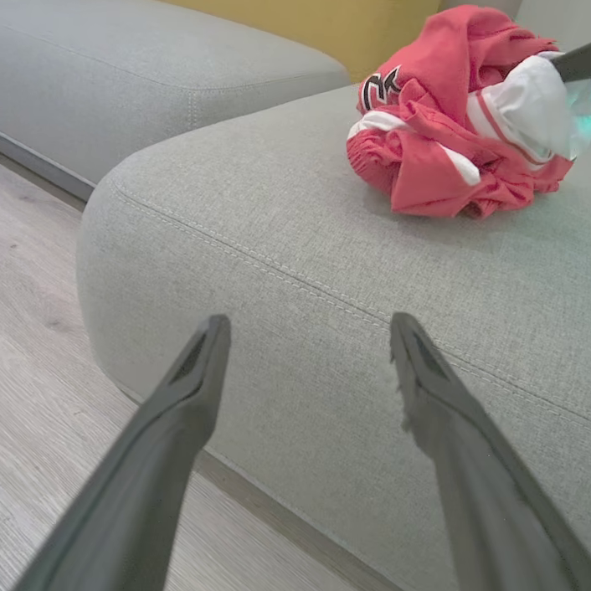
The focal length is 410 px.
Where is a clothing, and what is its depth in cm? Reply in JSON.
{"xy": [449, 146], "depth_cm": 29.1}
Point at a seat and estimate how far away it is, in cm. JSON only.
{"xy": [541, 306], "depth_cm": 28.5}
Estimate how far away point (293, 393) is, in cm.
29.8
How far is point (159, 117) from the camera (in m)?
0.637
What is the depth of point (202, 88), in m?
0.635
